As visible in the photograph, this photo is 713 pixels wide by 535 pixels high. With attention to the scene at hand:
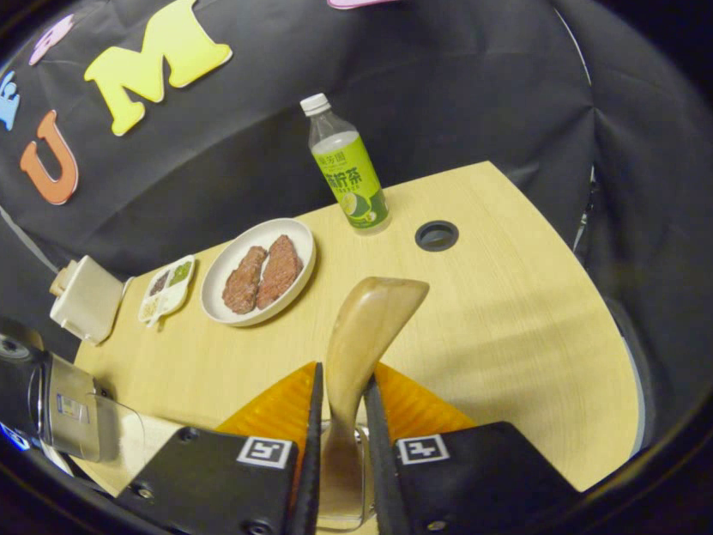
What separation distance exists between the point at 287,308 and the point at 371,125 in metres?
0.399

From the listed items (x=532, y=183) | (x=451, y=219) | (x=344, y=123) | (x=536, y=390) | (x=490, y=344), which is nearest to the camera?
(x=536, y=390)

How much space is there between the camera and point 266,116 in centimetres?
42.3

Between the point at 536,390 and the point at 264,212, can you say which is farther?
the point at 264,212

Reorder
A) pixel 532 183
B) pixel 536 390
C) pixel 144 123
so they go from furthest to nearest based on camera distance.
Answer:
pixel 532 183 → pixel 144 123 → pixel 536 390

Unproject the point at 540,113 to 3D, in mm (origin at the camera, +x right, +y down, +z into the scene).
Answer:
(414, -369, 407)

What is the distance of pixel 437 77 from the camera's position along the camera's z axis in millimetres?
377

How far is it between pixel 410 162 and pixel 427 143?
0.059 m

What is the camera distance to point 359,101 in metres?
0.417

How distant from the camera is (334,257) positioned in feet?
1.195

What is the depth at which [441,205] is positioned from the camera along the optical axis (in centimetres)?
35.8

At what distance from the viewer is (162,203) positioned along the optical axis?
532mm

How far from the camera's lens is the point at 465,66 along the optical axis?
1.154 ft

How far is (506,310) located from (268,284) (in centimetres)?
28.7

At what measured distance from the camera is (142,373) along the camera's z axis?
1.105 feet

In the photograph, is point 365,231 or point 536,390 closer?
point 536,390

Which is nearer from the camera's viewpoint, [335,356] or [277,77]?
[335,356]

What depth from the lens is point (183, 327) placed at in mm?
380

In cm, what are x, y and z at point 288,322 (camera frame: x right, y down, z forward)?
(-8.0, 7.5, 31.7)

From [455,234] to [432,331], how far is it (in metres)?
0.140

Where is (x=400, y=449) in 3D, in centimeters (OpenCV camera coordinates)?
(1.4, 6.1, 6.4)

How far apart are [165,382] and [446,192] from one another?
1.750ft

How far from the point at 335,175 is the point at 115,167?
598mm
